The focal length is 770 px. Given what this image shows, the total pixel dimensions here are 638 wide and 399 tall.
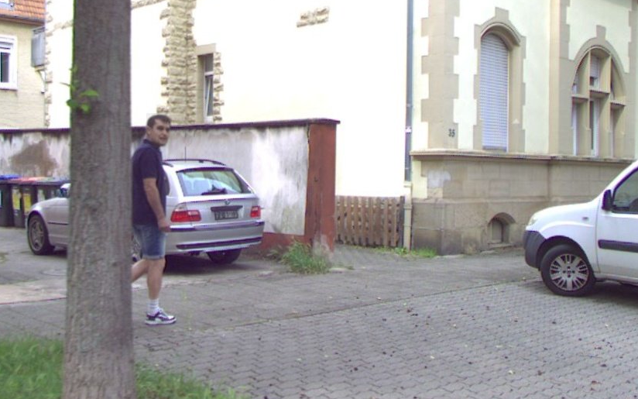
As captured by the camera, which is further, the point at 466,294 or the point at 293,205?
the point at 293,205

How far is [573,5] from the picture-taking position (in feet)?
51.9

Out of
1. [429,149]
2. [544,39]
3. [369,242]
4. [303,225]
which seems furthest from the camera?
[544,39]

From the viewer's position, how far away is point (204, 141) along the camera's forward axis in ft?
41.1

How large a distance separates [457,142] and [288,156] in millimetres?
3479

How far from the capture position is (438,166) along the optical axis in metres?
13.2

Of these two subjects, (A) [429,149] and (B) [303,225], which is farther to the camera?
(A) [429,149]

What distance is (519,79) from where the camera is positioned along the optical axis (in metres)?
14.9

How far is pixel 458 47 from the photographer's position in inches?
525

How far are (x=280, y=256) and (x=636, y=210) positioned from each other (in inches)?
176

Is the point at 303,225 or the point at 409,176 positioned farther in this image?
the point at 409,176

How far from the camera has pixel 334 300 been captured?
8.25 m

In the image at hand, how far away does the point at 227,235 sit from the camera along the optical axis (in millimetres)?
9853

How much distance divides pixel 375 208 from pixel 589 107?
225 inches

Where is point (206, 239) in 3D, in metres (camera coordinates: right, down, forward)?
(-1.44, 0.49, 9.64)

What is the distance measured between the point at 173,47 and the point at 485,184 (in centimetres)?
780

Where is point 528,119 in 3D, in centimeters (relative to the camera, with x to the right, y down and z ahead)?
(390, -146, 1508)

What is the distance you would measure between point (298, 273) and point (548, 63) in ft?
26.6

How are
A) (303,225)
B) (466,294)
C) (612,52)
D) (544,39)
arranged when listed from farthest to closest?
(612,52)
(544,39)
(303,225)
(466,294)

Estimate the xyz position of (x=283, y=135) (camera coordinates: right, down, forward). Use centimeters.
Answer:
(-54, -90, 1132)

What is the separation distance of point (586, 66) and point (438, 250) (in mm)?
6043

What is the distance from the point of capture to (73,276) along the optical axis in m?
9.16

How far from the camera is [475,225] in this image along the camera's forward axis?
45.0ft
